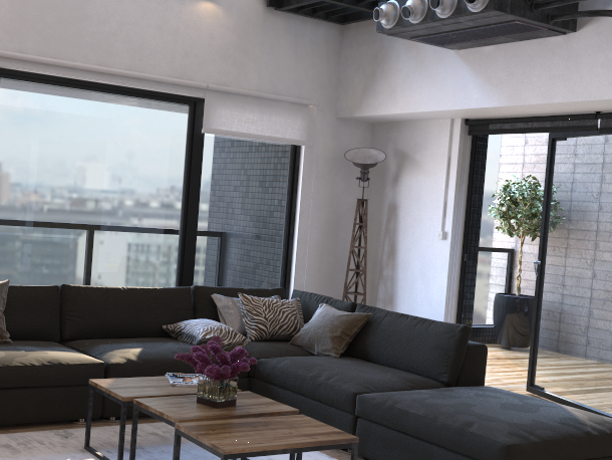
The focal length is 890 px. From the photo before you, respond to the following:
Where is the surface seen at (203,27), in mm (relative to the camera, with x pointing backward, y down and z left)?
(-6505, -1484, 756)

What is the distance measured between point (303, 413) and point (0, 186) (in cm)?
251

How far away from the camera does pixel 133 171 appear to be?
20.8ft

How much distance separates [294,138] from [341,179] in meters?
0.59

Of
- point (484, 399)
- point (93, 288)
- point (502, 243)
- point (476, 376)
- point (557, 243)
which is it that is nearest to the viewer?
point (484, 399)

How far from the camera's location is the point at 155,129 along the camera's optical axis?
641 cm

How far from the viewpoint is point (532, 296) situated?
992 cm

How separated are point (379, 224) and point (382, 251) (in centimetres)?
23

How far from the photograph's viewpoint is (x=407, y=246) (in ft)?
23.4

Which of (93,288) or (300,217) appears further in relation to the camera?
(300,217)

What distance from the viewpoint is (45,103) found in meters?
5.90

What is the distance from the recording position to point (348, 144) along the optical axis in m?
7.40

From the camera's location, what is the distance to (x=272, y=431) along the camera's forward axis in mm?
3665

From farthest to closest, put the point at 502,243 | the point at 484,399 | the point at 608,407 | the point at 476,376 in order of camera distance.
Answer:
the point at 502,243, the point at 608,407, the point at 476,376, the point at 484,399

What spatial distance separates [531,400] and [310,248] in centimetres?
282

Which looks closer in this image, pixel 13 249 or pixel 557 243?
pixel 13 249

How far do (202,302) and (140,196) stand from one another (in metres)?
0.94

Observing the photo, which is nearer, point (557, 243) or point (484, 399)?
point (484, 399)

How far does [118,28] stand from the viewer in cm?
610

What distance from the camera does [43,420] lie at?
468 cm

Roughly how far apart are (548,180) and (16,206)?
13.3 ft

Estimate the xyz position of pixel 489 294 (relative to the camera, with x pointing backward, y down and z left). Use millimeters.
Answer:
(-10209, 729, -2048)

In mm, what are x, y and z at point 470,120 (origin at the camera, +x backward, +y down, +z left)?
(-6750, -816, -1212)
